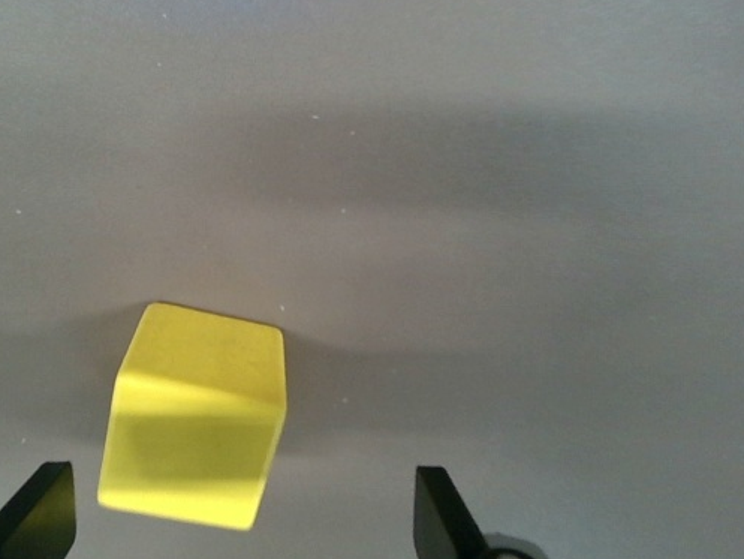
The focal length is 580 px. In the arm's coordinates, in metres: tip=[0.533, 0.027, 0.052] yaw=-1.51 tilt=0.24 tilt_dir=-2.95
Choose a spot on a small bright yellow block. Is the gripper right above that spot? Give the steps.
Small bright yellow block: at (199, 402)
Spot straight below the gripper: (250, 468)
Error right in the image: about -0.013 m
Error up in the image: about 0.023 m
Image right, in the arm's axes = (cos(yaw), sin(yaw)) = (cos(-1.51), sin(-1.51)) = (0.061, -0.998)
Image up, in the arm's axes = (-sin(yaw), cos(yaw)) = (0.998, 0.061)
Move = error right * image right + error up * image up = -0.013 * (0.061, -0.998) + 0.023 * (0.998, 0.061) = (0.022, 0.014) m
Target = tip + move = (0.533, 0.027) + (0.022, 0.014) = (0.555, 0.041) m
Distance to move = sqrt(0.022^2 + 0.014^2) = 0.026 m
Lined up (within 0.02 m)? 0.026 >= 0.02, so no
